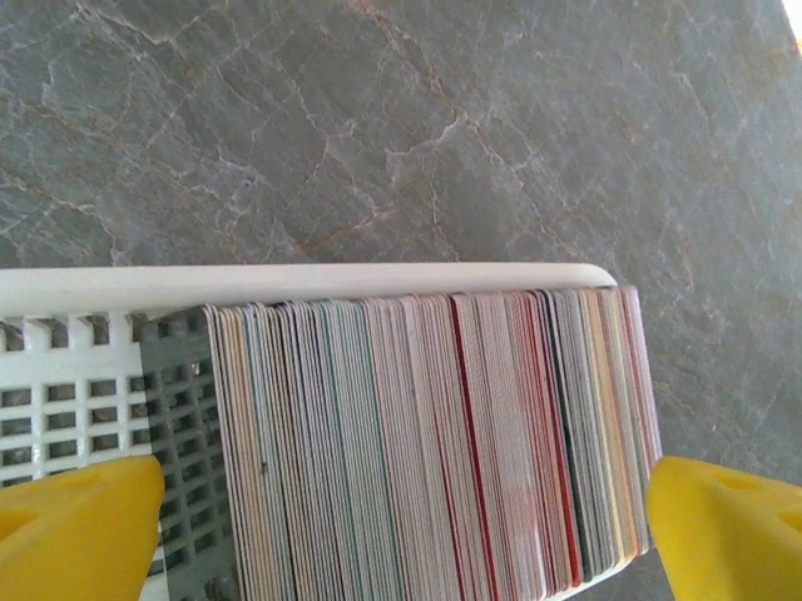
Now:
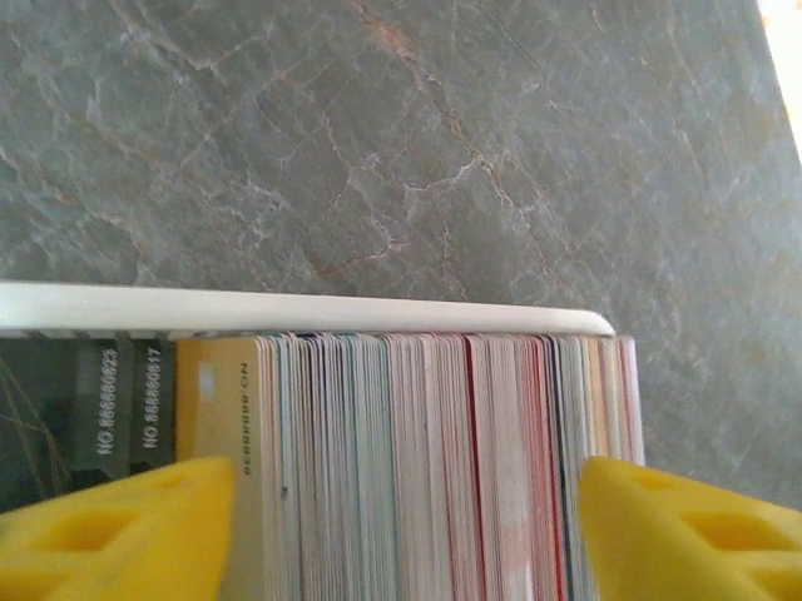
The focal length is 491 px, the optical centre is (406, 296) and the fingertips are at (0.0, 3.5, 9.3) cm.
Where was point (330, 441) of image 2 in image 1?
[309, 410]
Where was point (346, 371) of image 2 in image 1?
[321, 338]
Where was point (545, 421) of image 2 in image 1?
[544, 378]
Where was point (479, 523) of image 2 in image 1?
[479, 489]
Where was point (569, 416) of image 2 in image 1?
[570, 372]
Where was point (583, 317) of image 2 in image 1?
[580, 269]
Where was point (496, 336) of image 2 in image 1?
[485, 294]
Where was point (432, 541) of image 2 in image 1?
[430, 510]
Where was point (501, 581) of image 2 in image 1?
[508, 547]
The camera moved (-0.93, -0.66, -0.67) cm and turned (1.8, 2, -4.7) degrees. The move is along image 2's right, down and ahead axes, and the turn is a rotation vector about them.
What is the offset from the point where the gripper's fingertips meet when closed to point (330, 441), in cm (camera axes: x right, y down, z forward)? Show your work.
In image 1: (309, 410)
Lens distortion: small
Without the rotation = (309, 410) rotated by (-1.8, -2, 4.7) degrees = (280, 418)
Disparity in x = 280 - 330 = -50 px
Pixels from centre = 280 - 406 = -126 px
Depth = (focal length * move right - pixels from centre * move ahead) / disparity = (491 * (-0.93) - (-126) * (-0.67)) / (-50) = (-456.63 - 84.42) / (-50) = -541.05 / (-50) = 10.8 cm
Right of the camera = (x - centre x) * depth / focal length = (330 - 406) * 10.8 / 491 = -1.7 cm
Down from the camera = (y - centre y) * depth / focal length = (441 - 296) * 10.8 / 491 = 3.2 cm
Offset = (right, down, depth) - fingertips = (-1.7, 3.2, 10.8) - (0.0, 3.5, 9.3) = (-1.7, -0.3, 1.5) cm
Between the fingers? maybe
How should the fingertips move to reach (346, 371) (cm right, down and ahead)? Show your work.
In image 1: (321, 338)
Lens distortion: small
Without the rotation = (321, 338) rotated by (-1.8, -2, 4.7) degrees = (299, 346)
Disparity in x = 299 - 346 = -47 px
Pixels from centre = 299 - 406 = -107 px
Depth = (focal length * move right - pixels from centre * move ahead) / disparity = (491 * (-0.93) - (-107) * (-0.67)) / (-47) = (-456.63 - 71.69) / (-47) = -528.32 / (-47) = 11.2 cm
Right of the camera = (x - centre x) * depth / focal length = (346 - 406) * 11.2 / 491 = -1.4 cm
Down from the camera = (y - centre y) * depth / focal length = (371 - 296) * 11.2 / 491 = 1.7 cm
Offset = (right, down, depth) - fingertips = (-1.4, 1.7, 11.2) - (0.0, 3.5, 9.3) = (-1.4, -1.8, 1.9) cm
Between the fingers? no
